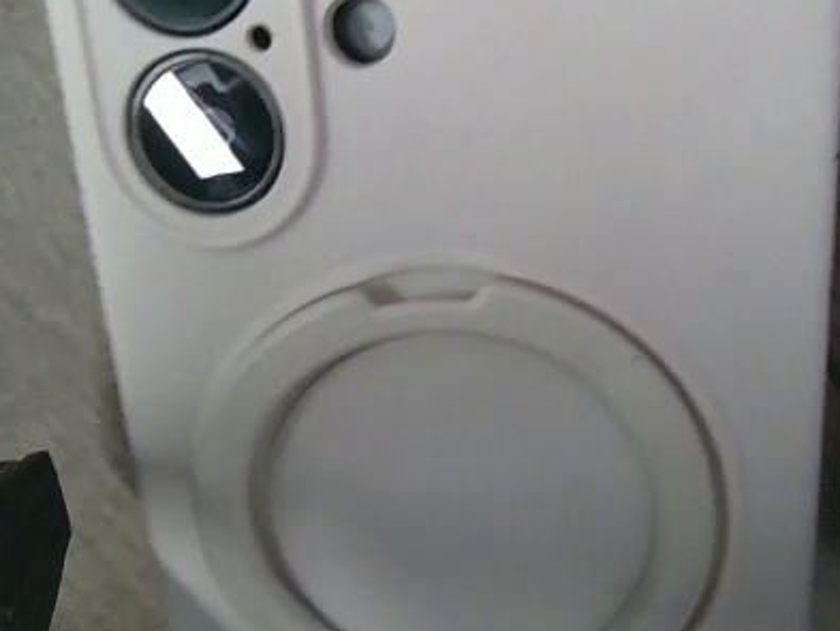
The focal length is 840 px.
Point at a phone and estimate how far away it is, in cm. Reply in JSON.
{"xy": [447, 35], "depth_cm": 7.7}
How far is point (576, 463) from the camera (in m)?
0.09
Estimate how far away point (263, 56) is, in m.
0.08
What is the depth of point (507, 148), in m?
0.08
